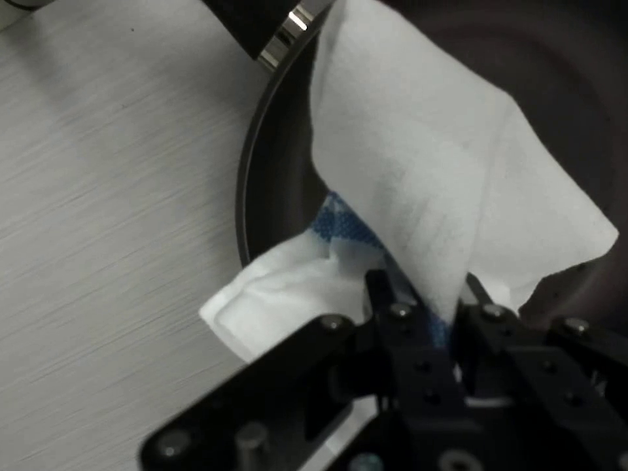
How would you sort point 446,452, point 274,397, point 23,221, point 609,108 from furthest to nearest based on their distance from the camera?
1. point 23,221
2. point 609,108
3. point 274,397
4. point 446,452

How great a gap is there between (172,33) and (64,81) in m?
0.079

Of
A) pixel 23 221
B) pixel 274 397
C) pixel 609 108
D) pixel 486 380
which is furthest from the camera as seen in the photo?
pixel 23 221

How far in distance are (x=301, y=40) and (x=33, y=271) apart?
0.831 ft

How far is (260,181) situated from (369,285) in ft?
0.603

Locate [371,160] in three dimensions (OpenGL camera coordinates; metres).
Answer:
(0.018, 0.023, -0.145)

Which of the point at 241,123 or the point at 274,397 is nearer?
the point at 274,397

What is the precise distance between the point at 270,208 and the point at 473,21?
0.181 metres

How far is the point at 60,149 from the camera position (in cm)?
33.3

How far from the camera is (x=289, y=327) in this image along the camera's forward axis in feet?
0.588

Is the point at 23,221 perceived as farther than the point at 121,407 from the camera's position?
No

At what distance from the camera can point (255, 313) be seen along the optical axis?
0.596ft

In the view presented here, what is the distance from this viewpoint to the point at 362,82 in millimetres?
145

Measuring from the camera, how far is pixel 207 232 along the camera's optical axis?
35.1cm

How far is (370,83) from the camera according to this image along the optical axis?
0.474ft

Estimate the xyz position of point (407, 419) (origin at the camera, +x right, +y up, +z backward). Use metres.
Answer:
(0.016, -0.032, -0.083)

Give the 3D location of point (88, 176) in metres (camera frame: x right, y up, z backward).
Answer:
(-0.156, 0.041, -0.338)

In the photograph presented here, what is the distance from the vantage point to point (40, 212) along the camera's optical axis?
344 mm

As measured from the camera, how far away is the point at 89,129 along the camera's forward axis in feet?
1.083

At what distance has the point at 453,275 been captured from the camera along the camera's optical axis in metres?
0.135

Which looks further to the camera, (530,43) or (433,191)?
(530,43)

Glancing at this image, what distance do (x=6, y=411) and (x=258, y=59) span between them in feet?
1.106

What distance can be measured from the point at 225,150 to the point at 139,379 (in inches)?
7.67
